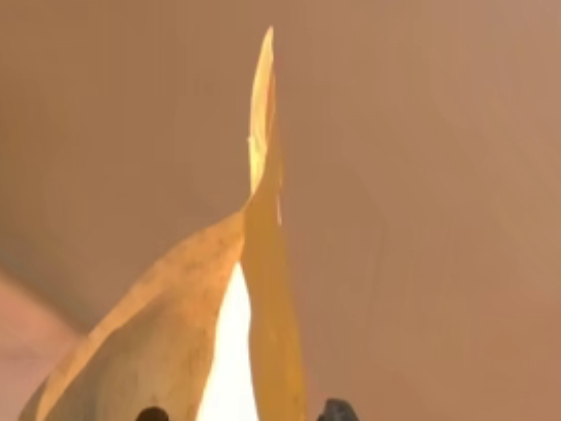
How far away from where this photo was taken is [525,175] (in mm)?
560

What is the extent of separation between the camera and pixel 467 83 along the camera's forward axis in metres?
0.525

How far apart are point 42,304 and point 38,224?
0.321ft

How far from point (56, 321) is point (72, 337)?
2.6 centimetres

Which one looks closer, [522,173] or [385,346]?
[522,173]

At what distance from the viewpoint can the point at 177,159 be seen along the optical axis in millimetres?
598

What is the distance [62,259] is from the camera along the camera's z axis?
2.293 ft

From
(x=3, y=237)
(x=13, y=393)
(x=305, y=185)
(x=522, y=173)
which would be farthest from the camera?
(x=3, y=237)

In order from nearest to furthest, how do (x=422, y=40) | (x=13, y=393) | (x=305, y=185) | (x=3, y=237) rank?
1. (x=422, y=40)
2. (x=305, y=185)
3. (x=13, y=393)
4. (x=3, y=237)

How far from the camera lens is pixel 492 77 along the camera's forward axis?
0.521 meters

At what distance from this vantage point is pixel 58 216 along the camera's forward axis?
663 mm

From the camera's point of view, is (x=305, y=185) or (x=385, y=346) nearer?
(x=305, y=185)

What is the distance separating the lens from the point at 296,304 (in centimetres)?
68.1

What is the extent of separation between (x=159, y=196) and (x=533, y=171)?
1.071ft

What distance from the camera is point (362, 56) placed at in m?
0.523

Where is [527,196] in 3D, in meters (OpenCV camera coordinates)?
(0.202, -0.012, 0.571)

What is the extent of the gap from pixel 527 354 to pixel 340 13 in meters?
0.386

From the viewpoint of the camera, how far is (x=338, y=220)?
61.3cm

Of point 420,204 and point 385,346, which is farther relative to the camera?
point 385,346

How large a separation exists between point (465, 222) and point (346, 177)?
0.362 feet

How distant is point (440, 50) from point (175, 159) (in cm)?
24.3

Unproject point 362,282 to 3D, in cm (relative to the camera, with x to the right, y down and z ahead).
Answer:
(7.7, 6.9, 65.1)

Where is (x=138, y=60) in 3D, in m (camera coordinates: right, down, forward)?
(-0.118, -0.125, 0.546)
